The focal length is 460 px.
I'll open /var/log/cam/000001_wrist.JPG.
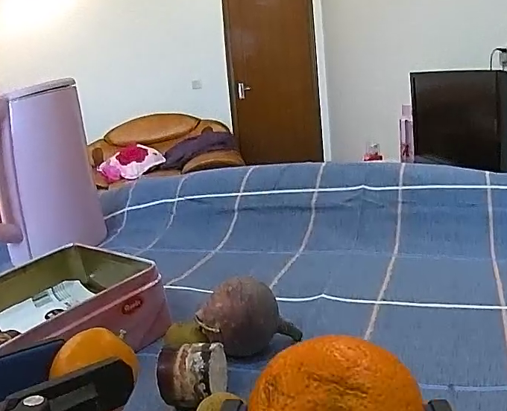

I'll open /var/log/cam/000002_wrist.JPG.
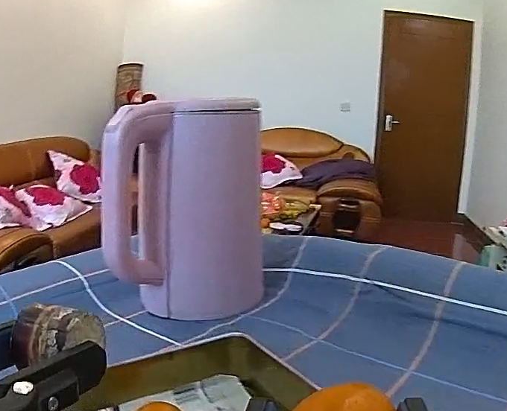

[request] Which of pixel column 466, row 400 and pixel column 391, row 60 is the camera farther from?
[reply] pixel column 391, row 60
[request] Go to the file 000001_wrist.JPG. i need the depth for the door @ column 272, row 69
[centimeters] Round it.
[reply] 436 centimetres
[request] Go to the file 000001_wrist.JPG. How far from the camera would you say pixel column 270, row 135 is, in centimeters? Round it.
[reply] 448 centimetres
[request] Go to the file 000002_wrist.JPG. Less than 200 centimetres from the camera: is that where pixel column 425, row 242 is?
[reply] no
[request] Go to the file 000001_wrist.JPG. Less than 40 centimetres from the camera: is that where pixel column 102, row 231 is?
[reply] no
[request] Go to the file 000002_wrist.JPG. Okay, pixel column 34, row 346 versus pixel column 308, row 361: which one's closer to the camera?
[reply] pixel column 34, row 346
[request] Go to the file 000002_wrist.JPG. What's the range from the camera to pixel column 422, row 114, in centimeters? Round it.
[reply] 407 centimetres
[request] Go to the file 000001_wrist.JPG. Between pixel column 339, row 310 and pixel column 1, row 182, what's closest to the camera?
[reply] pixel column 339, row 310
